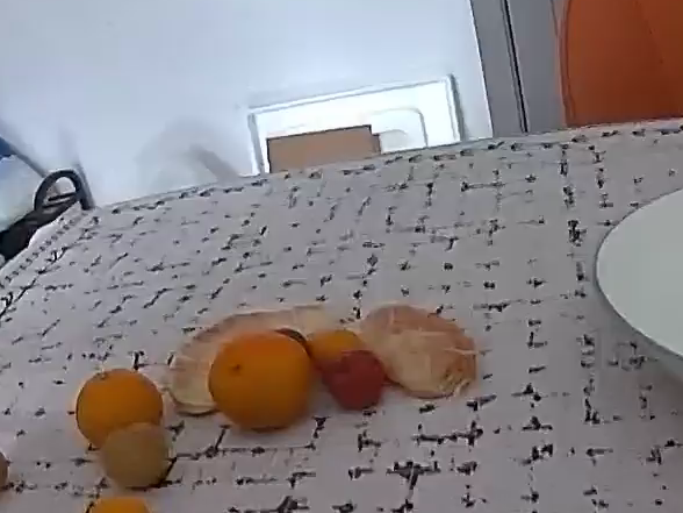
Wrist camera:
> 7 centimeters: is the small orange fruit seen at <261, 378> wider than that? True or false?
False.
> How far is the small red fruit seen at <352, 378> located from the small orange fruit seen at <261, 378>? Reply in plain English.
It's about 3.7 centimeters.
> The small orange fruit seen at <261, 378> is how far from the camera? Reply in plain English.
Maybe 34.3 centimeters.
